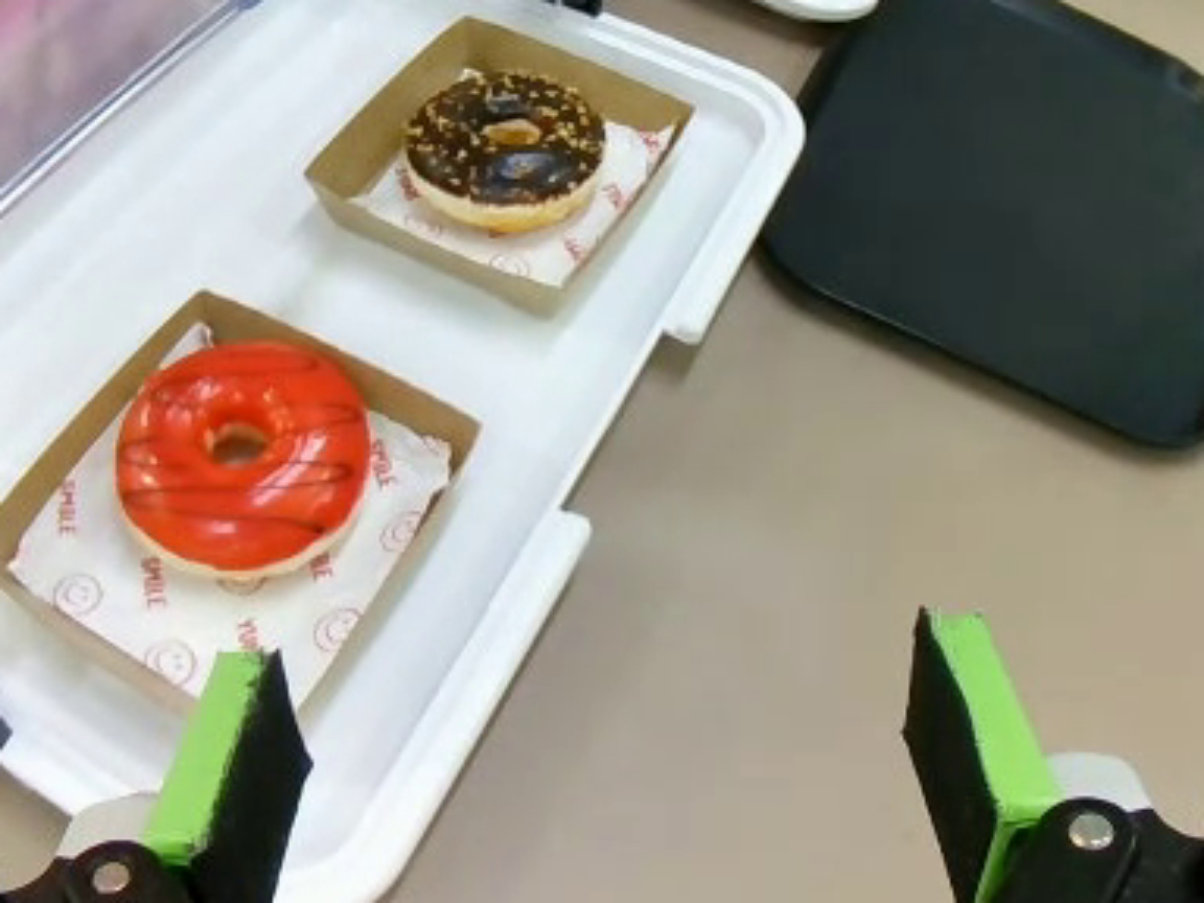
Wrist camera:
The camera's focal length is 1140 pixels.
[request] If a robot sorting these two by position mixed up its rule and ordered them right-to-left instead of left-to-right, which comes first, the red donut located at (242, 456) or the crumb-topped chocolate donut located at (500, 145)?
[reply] the crumb-topped chocolate donut
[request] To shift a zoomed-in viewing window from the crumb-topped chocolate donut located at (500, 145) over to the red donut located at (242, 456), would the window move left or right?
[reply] left
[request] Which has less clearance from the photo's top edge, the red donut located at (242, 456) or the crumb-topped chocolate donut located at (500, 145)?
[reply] the crumb-topped chocolate donut
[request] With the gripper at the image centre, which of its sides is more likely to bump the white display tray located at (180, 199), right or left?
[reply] left
